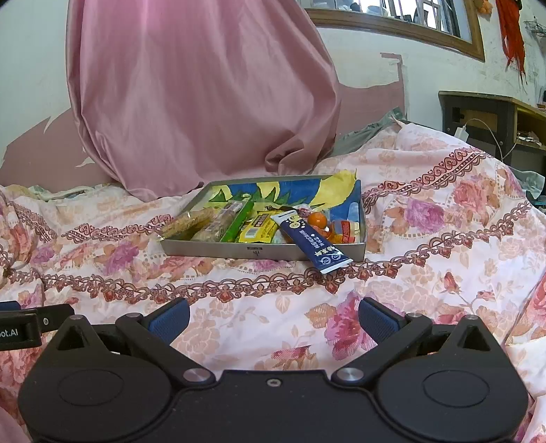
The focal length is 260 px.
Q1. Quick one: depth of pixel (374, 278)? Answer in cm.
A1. 33.9 centimeters

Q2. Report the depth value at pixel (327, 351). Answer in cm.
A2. 23.6 centimeters

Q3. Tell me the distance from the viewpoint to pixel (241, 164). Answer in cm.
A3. 84.6 centimeters

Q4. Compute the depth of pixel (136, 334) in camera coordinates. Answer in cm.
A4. 7.0 centimeters

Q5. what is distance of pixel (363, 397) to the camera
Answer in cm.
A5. 4.5 centimeters

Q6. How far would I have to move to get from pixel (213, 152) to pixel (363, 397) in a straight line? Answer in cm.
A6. 83.7 centimeters

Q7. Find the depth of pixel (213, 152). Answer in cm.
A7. 81.2 centimeters

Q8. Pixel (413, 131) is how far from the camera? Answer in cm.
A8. 58.3 centimeters

